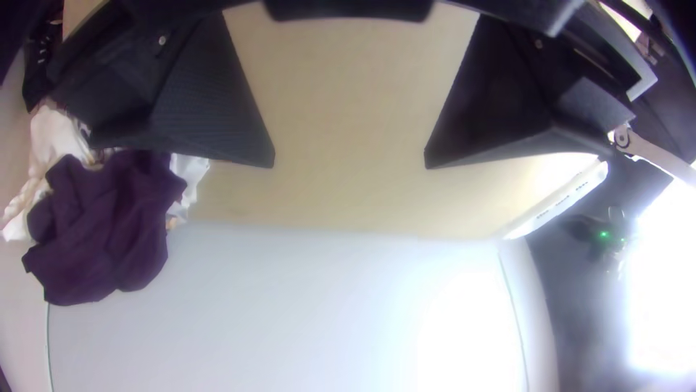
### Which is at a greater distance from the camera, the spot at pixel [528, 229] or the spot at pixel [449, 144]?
The spot at pixel [528, 229].

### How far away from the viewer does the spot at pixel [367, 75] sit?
0.271 metres.

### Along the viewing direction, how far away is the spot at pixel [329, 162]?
0.410 metres.

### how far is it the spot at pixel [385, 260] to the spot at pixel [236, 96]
0.765 metres.

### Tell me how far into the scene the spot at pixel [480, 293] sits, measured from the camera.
0.962 metres.

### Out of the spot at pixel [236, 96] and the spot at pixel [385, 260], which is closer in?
The spot at pixel [236, 96].

